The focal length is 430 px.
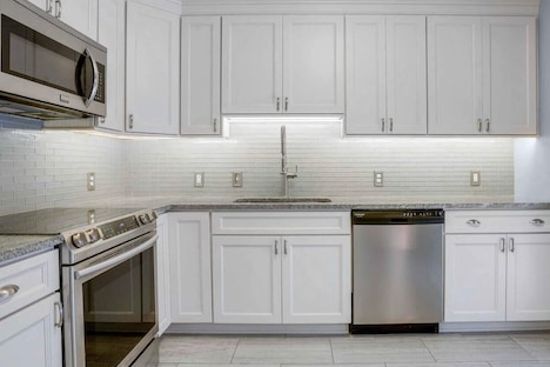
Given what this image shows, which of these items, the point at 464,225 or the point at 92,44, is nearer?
the point at 92,44

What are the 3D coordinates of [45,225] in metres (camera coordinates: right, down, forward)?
(-0.96, 0.17, 1.89)

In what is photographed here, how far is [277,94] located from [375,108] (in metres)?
0.73

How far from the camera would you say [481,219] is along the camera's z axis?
2.85 metres

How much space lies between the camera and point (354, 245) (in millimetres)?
2877

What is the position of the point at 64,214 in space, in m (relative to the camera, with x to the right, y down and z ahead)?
(-1.09, 0.16, 2.32)

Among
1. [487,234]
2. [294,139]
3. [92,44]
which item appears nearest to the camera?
[92,44]

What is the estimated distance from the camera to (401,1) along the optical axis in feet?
10.3

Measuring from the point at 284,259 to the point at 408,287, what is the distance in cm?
85

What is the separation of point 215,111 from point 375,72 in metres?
1.22

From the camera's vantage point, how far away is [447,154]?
3.43 m

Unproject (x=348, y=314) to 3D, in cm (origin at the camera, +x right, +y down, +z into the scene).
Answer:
(50, 88, 291)

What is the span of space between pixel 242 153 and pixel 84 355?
2.05 m

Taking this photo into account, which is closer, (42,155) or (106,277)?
(106,277)

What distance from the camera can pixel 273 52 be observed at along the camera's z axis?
3.20m

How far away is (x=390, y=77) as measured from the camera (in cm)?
315

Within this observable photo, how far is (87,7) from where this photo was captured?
99.1 inches

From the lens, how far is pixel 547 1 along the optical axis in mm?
3002

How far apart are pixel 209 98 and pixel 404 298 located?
6.51 feet

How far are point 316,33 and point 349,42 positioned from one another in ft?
0.83

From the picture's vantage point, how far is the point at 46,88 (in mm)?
1905

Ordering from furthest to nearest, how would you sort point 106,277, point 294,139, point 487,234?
point 294,139 > point 487,234 > point 106,277

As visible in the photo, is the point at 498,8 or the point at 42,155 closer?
the point at 42,155
